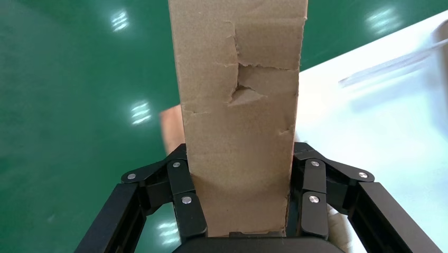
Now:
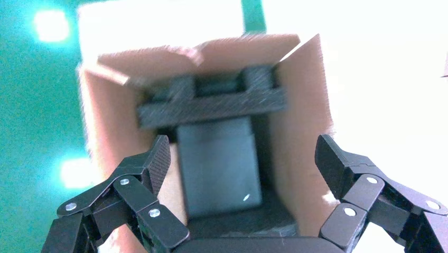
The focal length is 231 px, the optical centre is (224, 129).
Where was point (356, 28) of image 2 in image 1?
[350, 99]
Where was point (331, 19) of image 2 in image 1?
[327, 97]
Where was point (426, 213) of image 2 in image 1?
on the gripper
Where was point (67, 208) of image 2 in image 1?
on the gripper
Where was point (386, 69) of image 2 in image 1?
[389, 125]
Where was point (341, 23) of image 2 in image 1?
[336, 99]
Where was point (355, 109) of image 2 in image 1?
[369, 165]
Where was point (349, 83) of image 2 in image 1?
[356, 144]
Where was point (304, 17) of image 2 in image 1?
[304, 101]
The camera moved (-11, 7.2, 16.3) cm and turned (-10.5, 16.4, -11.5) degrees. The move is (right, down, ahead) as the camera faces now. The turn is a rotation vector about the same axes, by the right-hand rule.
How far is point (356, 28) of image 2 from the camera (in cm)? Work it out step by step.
Match in image 1: (350, 99)
Lens distortion: small
With the camera's turn undone = (350, 99) rotated by (10.5, -16.4, 11.5) degrees = (284, 78)
Shift in x = 284 − 356 = -72 px
Pixels from centre = 284 − 224 = 60 px
Depth = (focal length × move right − pixels from centre × move ahead) / shift = (231 × (-11) − 60 × 16.3) / (-72) = (-2541 − 978) / (-72) = -3519 / (-72) = 48.9 cm
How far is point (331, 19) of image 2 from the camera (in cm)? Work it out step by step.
Match in image 1: (327, 97)
Lens distortion: small
With the camera's turn undone = (327, 97) rotated by (10.5, -16.4, 11.5) degrees = (265, 71)
Shift in x = 265 − 331 = -66 px
Pixels from centre = 265 − 224 = 41 px
Depth = (focal length × move right − pixels from centre × move ahead) / shift = (231 × (-11) − 41 × 16.3) / (-66) = (-2541 − 668.3) / (-66) = -3209.3 / (-66) = 48.6 cm
